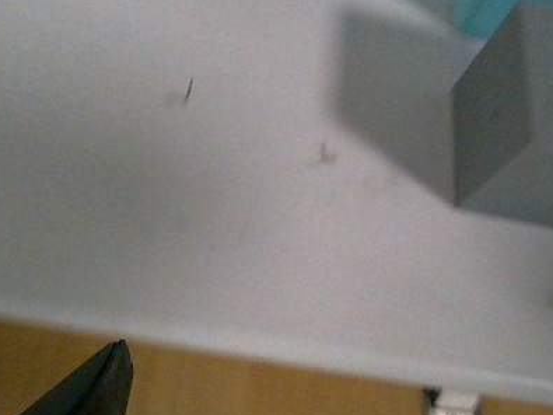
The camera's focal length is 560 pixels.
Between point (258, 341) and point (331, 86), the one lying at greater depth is point (331, 86).
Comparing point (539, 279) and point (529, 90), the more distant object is point (539, 279).
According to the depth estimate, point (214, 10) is 358 mm from the camera.
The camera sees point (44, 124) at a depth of 305 mm.
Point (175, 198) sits 299 mm from the camera.
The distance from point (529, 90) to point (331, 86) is 123 mm.
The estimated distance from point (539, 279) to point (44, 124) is 291 mm.
